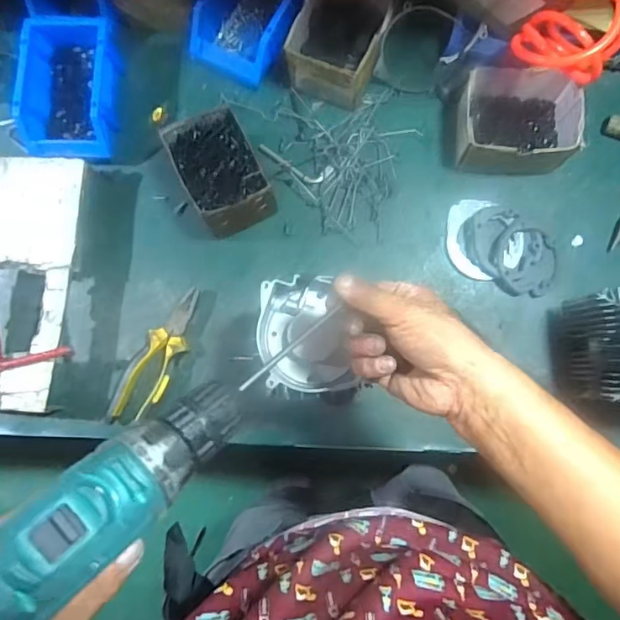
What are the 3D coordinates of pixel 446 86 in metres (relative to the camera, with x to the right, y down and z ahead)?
(0.199, -0.326, 0.726)

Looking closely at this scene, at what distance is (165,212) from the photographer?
29.60 inches

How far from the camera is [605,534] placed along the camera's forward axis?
33.1 cm

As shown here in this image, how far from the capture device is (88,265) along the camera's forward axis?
75.6 cm

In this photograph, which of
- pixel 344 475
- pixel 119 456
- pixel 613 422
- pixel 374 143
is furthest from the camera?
pixel 344 475

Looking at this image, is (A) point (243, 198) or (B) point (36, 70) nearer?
(A) point (243, 198)

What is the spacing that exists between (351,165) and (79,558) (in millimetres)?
587

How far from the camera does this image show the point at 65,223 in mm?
713

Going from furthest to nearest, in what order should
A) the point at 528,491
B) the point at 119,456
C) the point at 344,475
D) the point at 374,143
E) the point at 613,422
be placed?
1. the point at 344,475
2. the point at 374,143
3. the point at 613,422
4. the point at 528,491
5. the point at 119,456

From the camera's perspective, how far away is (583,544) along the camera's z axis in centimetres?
34.4

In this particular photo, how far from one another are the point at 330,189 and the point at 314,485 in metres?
0.826

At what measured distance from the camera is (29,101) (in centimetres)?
72.5

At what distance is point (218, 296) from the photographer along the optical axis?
0.747 meters

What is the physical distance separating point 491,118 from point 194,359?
53.3cm

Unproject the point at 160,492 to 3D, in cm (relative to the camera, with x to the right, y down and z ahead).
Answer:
(-7.9, 9.7, 29.7)

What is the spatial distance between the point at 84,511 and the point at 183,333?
0.466 meters

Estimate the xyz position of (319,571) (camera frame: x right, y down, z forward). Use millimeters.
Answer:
(7, 169, 359)

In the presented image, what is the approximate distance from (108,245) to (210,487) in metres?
0.811

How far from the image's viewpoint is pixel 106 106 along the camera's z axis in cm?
73.3

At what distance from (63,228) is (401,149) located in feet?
1.553

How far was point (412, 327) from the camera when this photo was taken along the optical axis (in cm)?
38.8

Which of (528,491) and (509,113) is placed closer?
(528,491)

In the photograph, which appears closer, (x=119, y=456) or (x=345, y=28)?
(x=119, y=456)
